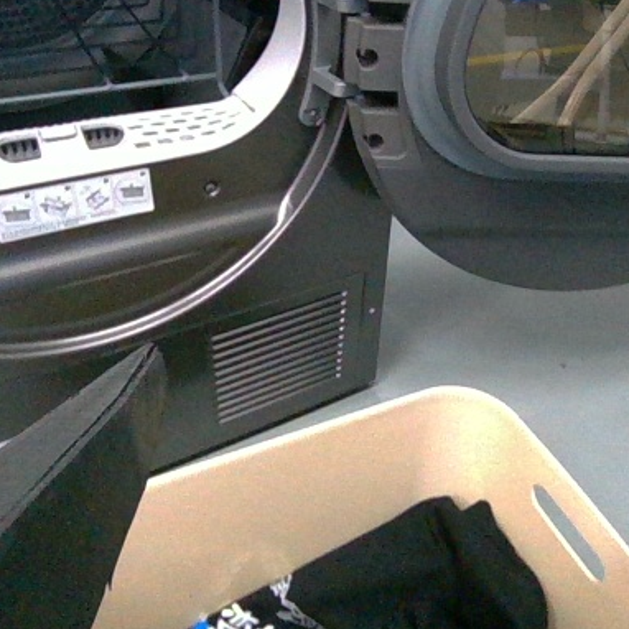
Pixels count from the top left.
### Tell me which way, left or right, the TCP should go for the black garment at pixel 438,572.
right

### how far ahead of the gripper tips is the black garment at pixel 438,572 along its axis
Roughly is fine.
20 cm

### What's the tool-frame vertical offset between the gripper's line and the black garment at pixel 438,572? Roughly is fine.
34 cm down

